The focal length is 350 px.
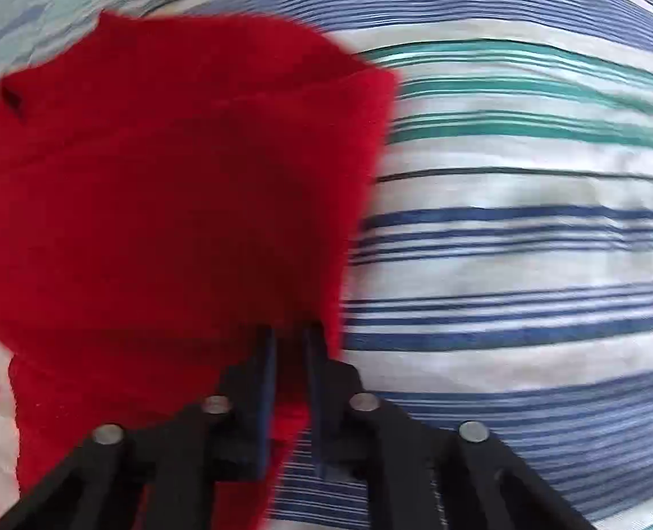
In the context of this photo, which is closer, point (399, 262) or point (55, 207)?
point (399, 262)

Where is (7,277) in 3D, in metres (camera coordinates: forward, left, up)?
(0.122, 0.157, -0.009)

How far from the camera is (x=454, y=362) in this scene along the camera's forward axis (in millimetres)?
86

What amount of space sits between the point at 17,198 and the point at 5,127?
0.267ft

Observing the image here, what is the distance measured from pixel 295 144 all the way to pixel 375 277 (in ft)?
0.163

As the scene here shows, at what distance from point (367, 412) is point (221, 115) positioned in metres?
0.109

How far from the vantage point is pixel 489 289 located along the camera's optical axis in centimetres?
8.8

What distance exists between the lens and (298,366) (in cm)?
10.2

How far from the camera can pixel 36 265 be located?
12.1 centimetres

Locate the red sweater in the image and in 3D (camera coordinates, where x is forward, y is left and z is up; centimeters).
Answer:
(141,208), at (11.7, 6.9, 2.1)

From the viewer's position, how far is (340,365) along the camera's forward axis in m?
0.090

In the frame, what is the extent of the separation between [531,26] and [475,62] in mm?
40

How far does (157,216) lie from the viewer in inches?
4.56

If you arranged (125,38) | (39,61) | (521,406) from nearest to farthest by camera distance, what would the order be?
(521,406), (125,38), (39,61)

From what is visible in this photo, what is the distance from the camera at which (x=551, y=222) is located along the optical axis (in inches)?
3.46

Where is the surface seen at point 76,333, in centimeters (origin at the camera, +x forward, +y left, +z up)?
(11.5, 10.0, -3.0)

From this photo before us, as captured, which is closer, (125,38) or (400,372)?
(400,372)

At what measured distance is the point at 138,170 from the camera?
120 mm
